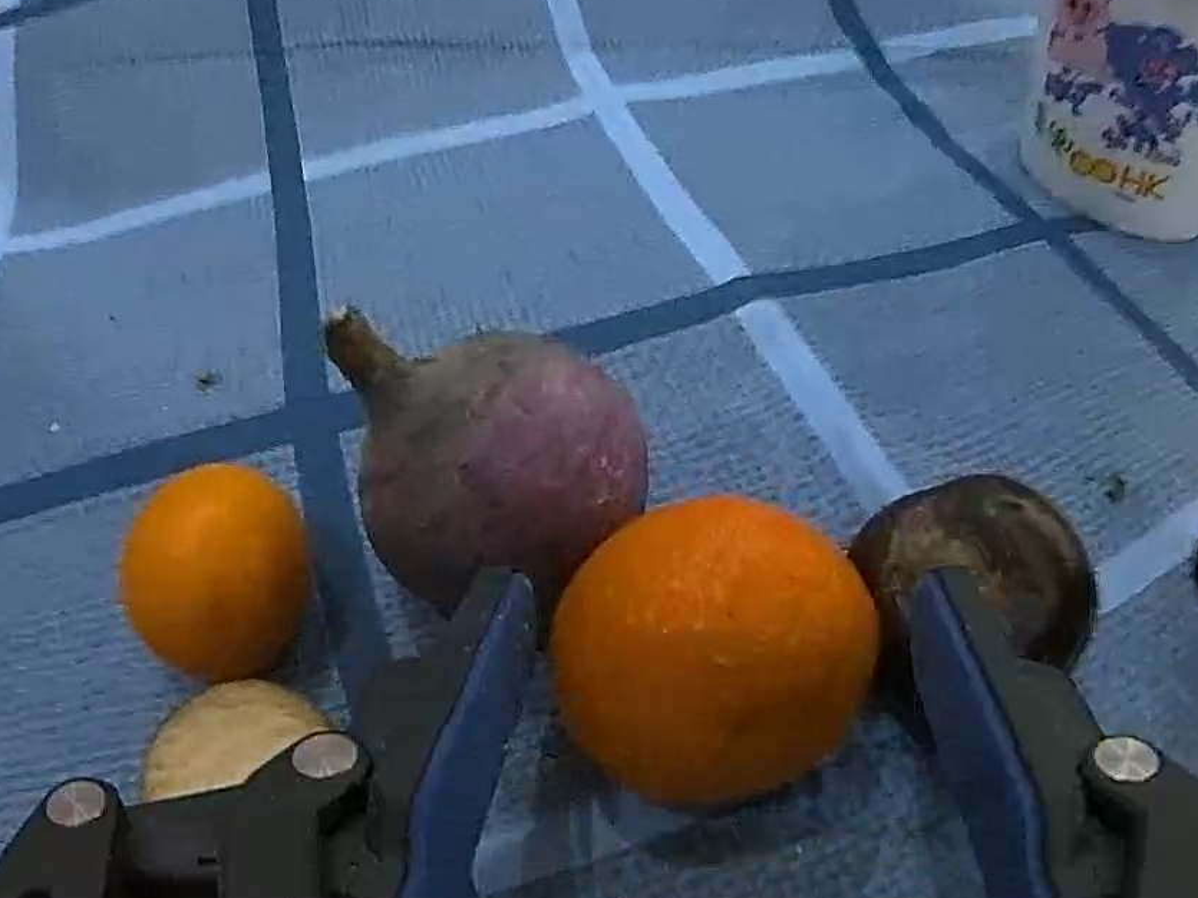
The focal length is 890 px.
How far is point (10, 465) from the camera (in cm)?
15.7
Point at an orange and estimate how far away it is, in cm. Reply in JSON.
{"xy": [710, 641], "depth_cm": 10.8}
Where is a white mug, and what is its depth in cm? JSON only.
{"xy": [1181, 15], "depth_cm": 20.4}
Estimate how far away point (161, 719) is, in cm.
12.5
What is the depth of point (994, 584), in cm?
13.2
